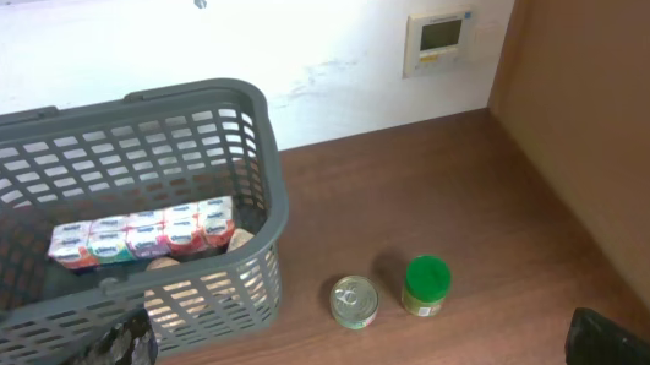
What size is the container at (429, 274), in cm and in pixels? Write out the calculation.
Real size ≈ 9.2 cm
Edges: (421, 315), (433, 256)
Size in the image = √((433 - 421)² + (315 - 256)²) = 60 px
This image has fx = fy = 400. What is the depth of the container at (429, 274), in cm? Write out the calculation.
Depth = focal length × real size / size in the image = 400 × 9.2 / 60 = 61.3 cm
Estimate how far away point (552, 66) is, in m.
0.718
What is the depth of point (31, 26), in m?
0.551
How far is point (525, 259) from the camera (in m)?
0.689
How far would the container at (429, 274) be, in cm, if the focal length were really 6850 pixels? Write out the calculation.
Depth = focal length × real size / size in the image = 6850 × 9.2 / 60 = 1050.3 cm
